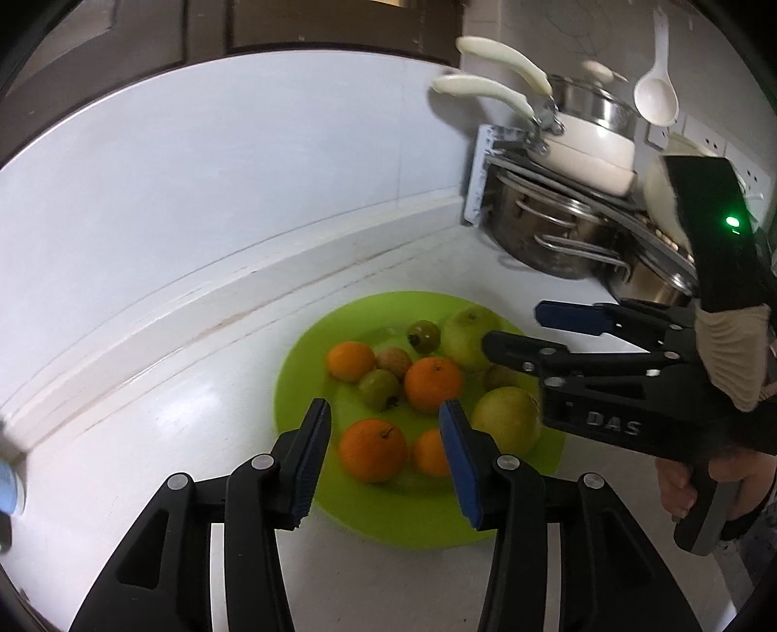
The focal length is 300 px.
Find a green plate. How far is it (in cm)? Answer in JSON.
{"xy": [413, 510], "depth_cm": 15.6}
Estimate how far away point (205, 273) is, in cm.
24.2
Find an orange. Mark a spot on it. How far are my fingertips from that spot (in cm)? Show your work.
Where the fingertips would meet: at (384, 407), depth: about 13.1 cm
Orange: at (373, 448), depth: about 15.8 cm
Ahead = object depth - fingertip depth = 15.8 - 13.1 = 2.7 cm
Right of the fingertips: about -0.6 cm
Down from the fingertips: about 3.2 cm
Straight-line distance = sqrt(ahead^2 + right^2 + down^2) = sqrt(2.7^2 + (-0.6)^2 + 3.2^2) = 4.2 cm
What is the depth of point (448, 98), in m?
0.292
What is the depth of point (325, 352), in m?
0.236
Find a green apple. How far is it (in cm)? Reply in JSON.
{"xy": [505, 413], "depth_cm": 16.5}
